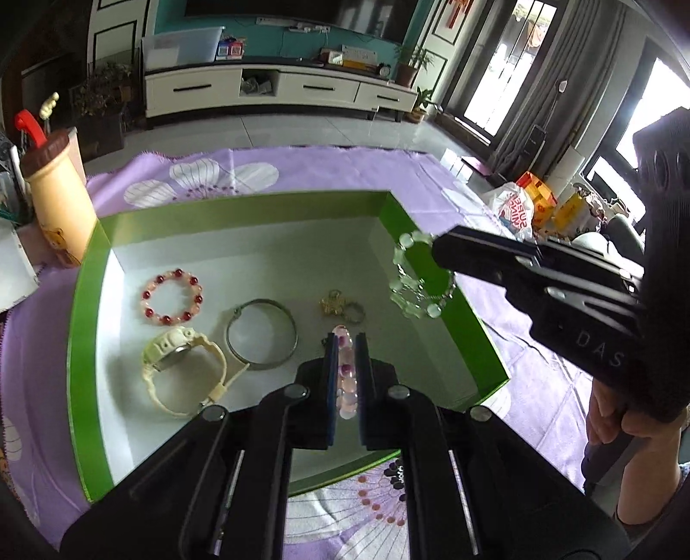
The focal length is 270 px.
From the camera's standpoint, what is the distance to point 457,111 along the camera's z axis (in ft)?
7.763

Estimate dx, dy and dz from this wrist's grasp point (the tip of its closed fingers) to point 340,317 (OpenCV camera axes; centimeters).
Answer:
(-0.4, 0.4, 10.0)

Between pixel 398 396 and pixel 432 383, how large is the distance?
0.519 ft

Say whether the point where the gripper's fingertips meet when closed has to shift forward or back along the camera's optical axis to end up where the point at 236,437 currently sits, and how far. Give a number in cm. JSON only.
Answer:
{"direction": "back", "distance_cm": 6.7}

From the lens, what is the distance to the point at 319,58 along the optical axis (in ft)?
4.840

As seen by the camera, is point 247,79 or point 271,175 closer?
point 271,175

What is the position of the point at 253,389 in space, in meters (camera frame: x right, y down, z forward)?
(-0.067, 0.085, 0.173)

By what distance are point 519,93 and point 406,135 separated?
1.185 m

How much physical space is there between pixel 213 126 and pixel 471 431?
5.660 feet

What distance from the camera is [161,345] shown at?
0.440ft

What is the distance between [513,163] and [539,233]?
90.9 centimetres

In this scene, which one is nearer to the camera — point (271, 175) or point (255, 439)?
point (255, 439)

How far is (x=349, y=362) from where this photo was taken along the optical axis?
0.401 ft

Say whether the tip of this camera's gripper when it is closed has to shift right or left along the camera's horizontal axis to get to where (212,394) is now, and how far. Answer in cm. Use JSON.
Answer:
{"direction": "left", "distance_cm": 8.7}

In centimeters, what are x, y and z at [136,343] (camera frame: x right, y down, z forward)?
(-16.9, 5.8, 16.0)

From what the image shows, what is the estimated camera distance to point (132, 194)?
0.253m

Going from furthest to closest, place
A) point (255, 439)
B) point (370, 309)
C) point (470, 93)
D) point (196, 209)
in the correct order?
point (470, 93) → point (370, 309) → point (196, 209) → point (255, 439)

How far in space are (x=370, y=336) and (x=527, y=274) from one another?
16.0 centimetres

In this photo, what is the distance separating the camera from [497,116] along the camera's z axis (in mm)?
2001

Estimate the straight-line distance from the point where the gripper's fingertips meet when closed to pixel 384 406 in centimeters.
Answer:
5.5

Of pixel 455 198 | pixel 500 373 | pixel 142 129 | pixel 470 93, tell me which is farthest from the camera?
pixel 470 93

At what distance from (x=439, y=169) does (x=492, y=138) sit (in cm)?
219.6

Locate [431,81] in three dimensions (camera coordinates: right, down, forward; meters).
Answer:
(0.838, -1.856, 1.968)

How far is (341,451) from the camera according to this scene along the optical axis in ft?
0.525

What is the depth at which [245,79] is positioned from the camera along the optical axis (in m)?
1.248

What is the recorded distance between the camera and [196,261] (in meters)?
0.222
